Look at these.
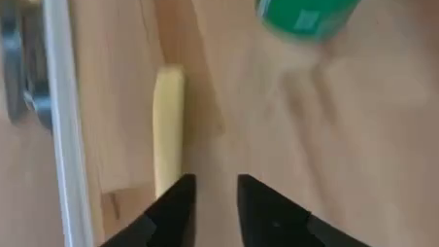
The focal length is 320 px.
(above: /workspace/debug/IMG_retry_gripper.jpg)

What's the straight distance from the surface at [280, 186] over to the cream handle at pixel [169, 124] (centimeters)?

8.1 centimeters.

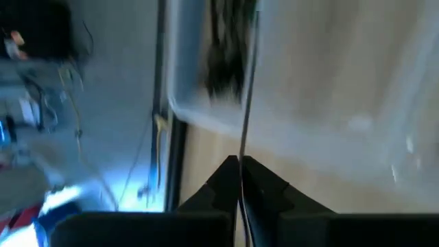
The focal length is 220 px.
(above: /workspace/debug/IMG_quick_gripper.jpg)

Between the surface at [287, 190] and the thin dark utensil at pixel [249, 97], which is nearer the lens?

The surface at [287, 190].

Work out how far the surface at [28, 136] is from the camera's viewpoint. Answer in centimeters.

295.0 centimeters.

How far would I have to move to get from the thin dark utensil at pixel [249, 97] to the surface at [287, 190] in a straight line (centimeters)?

22.1 centimeters.

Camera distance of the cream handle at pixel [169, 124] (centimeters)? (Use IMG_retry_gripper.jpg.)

20.6 centimeters.

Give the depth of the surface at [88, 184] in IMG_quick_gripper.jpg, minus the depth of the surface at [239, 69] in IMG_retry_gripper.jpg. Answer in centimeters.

215.8 centimeters.

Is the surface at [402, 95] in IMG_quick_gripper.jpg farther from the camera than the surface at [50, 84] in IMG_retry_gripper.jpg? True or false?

True.

